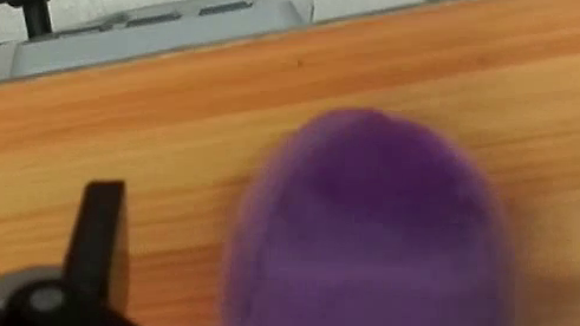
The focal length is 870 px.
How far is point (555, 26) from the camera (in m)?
0.187
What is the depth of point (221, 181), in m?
0.205
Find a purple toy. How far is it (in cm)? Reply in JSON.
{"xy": [367, 262], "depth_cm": 18.5}
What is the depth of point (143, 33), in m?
0.310
